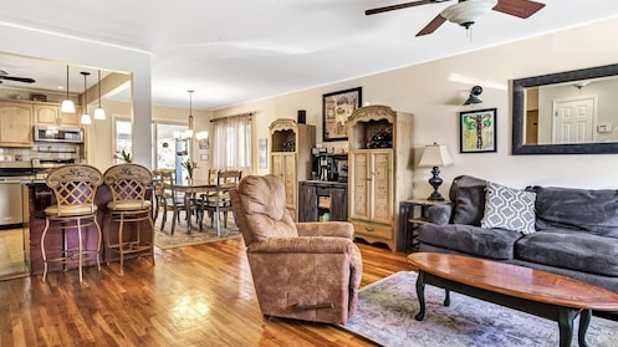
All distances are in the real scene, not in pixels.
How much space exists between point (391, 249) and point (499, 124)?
195 centimetres

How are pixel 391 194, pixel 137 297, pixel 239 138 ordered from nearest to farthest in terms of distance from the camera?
pixel 137 297
pixel 391 194
pixel 239 138

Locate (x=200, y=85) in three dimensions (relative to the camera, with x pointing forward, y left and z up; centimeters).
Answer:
(612, 188, 152)

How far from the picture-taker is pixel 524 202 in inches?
146

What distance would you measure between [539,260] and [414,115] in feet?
8.15

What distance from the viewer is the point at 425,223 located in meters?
4.04

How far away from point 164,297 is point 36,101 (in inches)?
217

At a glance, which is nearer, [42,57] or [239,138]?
[42,57]

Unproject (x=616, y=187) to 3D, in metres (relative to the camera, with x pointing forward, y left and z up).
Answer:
(3.59, -2.88, -0.13)

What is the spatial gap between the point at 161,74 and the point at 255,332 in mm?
4283

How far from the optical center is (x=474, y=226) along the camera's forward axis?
3790 millimetres

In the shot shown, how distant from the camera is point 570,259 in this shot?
117 inches

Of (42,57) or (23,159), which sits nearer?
(42,57)

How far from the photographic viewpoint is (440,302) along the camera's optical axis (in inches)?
118

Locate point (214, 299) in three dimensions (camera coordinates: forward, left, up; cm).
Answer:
(297, 80, -106)

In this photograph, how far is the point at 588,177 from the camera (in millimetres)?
3723

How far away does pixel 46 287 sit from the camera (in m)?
3.15

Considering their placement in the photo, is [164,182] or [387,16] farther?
[164,182]

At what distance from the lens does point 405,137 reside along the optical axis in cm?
485

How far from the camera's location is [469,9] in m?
2.36

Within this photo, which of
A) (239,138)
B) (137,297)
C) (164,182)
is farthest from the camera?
(239,138)

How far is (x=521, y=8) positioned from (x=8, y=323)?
13.9ft

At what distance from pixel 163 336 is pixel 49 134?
580 centimetres
